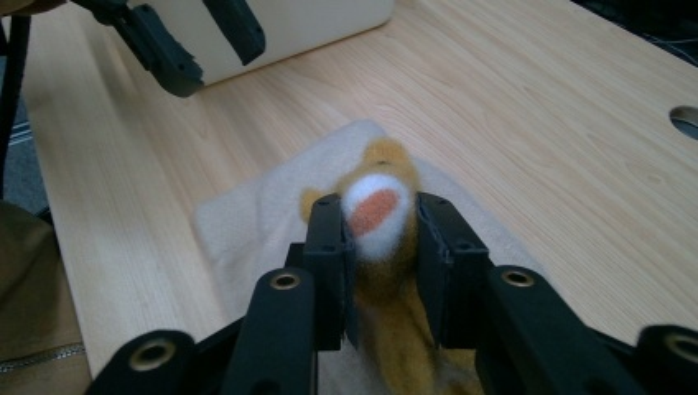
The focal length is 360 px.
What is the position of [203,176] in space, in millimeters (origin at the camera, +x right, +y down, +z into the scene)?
(-116, -16, 286)

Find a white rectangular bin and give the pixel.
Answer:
[313, 25]

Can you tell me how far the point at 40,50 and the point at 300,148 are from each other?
12.13 inches

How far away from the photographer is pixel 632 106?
348mm

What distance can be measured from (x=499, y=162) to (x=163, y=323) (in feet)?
0.917

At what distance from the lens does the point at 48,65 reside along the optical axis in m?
0.357

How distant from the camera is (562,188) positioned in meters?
0.290

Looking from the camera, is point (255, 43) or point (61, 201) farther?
point (61, 201)

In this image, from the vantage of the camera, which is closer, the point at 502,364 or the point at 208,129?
the point at 502,364

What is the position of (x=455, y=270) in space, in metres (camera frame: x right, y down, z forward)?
(0.021, 0.015, 0.071)

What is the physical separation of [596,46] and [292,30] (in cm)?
34.1

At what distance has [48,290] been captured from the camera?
0.782 ft

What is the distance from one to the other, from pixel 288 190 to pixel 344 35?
0.697 feet

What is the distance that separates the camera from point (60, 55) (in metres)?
0.366

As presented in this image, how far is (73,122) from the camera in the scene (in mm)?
316

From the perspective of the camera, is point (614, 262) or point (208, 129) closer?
point (614, 262)

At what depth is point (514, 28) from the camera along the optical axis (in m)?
0.418

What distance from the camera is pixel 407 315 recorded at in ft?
0.309
